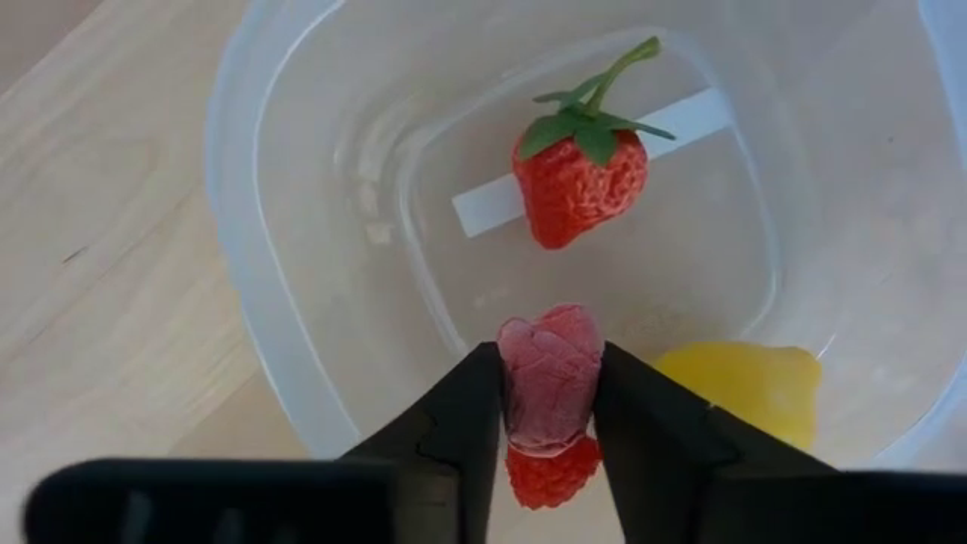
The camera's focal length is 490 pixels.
If the strawberry at 582,179 were spun around to face directly away from the tupperware at 259,302, which side of the picture would it be facing, right or left?
[A] right [B] left
-> [A]
Sliding the tupperware at 259,302 straight sideways in the image until it meets the strawberry at 582,179, which direction would it travel: left or right?
[A] right [B] left
-> [A]
If the image is read out row by row starting from the top, is the strawberry at 582,179 reached after the tupperware at 259,302?
[A] yes [B] no
-> [B]
Rejecting the object shown lower in the frame, which of the tupperware at 259,302 or the strawberry at 582,179 would be chosen?
[A] the strawberry [B] the tupperware
-> [A]
